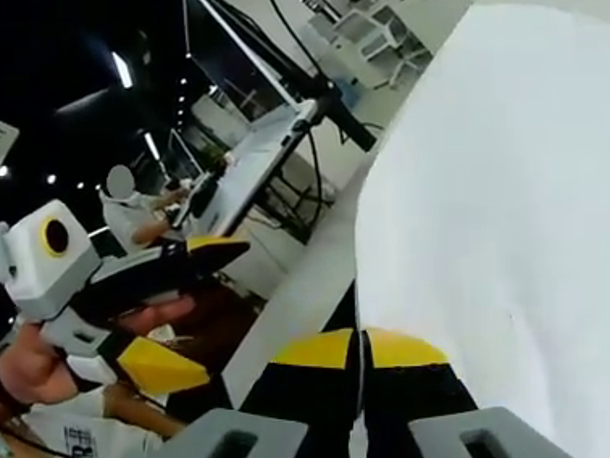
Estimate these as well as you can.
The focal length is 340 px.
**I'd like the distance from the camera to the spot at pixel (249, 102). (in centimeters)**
Approx. 56.6 cm

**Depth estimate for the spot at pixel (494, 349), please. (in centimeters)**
Approx. 16.9 cm

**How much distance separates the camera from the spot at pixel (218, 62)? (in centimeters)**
Approx. 50.3 cm

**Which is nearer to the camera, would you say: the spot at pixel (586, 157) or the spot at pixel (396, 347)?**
The spot at pixel (396, 347)

